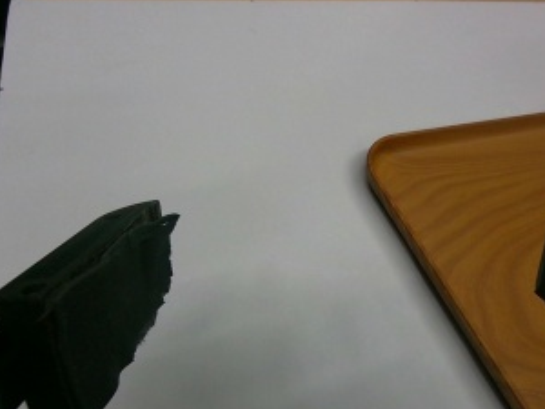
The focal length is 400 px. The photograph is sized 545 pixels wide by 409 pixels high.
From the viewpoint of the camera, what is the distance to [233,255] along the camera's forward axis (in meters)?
0.206

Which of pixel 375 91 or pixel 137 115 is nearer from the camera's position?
pixel 137 115

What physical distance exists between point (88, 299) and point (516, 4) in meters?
0.604

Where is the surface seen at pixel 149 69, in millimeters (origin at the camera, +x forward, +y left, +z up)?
(304, 90, 100)

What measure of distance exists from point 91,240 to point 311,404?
0.126m

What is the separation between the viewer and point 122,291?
2.90 inches

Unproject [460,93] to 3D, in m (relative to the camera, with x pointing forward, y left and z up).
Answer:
(0.325, -0.163, 0.096)

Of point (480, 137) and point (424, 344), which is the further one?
point (480, 137)

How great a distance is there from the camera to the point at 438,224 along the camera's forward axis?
226 mm

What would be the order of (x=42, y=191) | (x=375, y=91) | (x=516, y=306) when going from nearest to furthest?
(x=516, y=306) → (x=42, y=191) → (x=375, y=91)

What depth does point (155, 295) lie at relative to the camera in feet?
0.278

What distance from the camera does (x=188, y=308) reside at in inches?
7.33

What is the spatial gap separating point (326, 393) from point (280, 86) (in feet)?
0.732

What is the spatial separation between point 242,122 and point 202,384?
0.170 m

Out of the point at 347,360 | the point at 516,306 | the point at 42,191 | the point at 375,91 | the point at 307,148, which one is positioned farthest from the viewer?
the point at 375,91

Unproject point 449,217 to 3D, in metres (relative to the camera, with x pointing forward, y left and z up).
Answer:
(0.230, -0.108, -0.008)

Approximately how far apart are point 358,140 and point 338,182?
45 millimetres

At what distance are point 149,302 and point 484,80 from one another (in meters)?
0.365

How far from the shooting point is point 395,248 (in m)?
0.216

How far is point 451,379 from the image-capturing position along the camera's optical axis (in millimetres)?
171

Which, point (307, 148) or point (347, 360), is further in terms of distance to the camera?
point (307, 148)

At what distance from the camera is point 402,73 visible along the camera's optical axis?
1.102ft

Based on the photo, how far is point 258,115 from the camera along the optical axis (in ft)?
0.923
